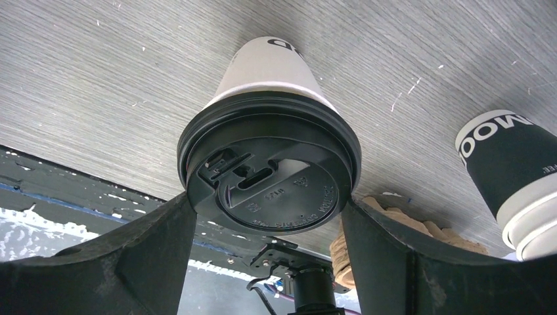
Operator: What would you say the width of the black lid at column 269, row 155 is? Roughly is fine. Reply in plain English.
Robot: It measures about 8 centimeters.
